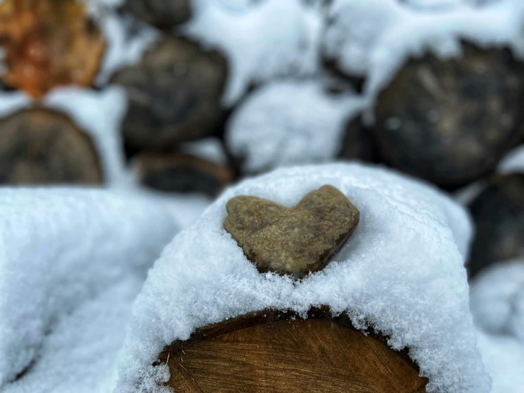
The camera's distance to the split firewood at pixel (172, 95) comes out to 444 millimeters.
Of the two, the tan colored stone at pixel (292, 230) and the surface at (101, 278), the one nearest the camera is the tan colored stone at pixel (292, 230).
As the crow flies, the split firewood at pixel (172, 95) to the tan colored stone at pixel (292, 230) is 294 millimeters.
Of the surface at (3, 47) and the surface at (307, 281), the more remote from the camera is the surface at (3, 47).
